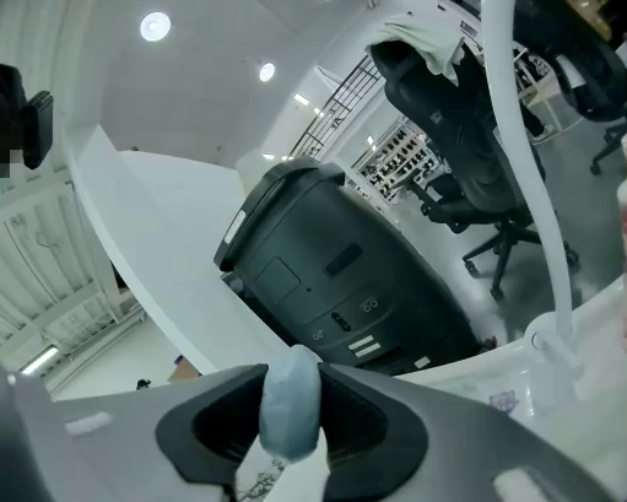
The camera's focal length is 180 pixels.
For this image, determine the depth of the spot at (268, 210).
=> 54 centimeters
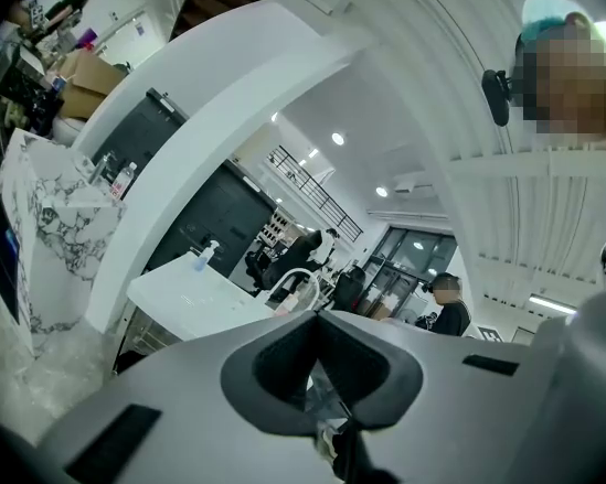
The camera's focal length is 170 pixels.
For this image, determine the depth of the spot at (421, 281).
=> 449 centimeters
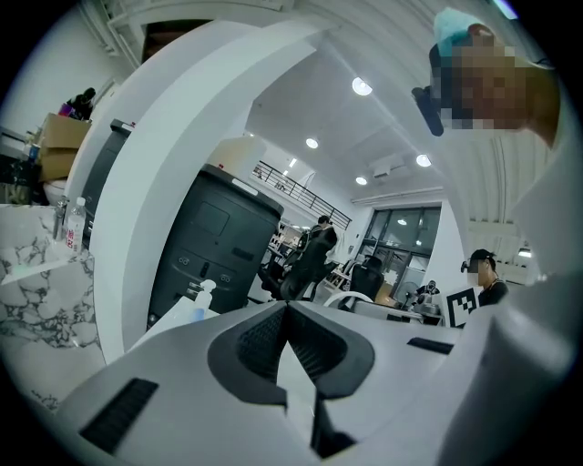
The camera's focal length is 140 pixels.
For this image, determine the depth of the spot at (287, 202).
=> 611 centimeters
